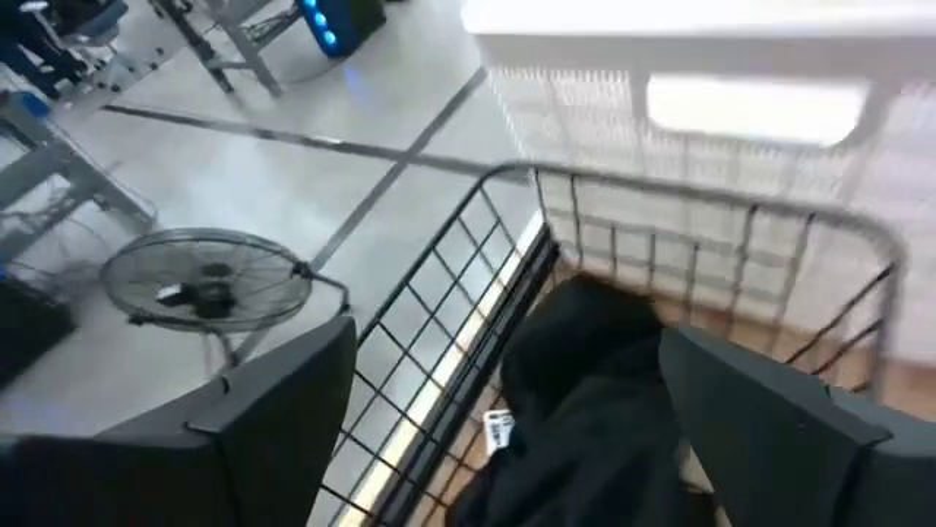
Looking at this frame, how far are the fingertips from the cloth at <582, 470>? (in metres) Leave out the unit. 0.148
